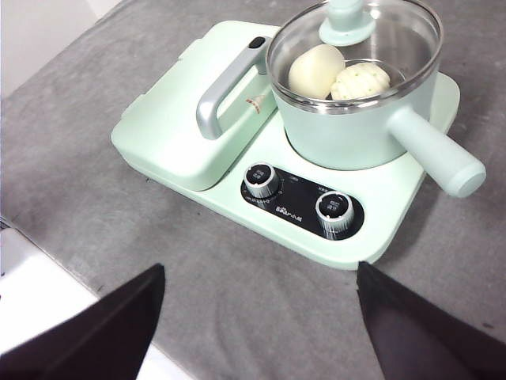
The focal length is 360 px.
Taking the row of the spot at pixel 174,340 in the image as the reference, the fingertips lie above it.
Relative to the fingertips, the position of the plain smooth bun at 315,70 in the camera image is higher.
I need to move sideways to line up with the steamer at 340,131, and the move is 7 cm to the right.
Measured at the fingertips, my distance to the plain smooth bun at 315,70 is 28 cm.
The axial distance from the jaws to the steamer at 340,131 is 20 cm.
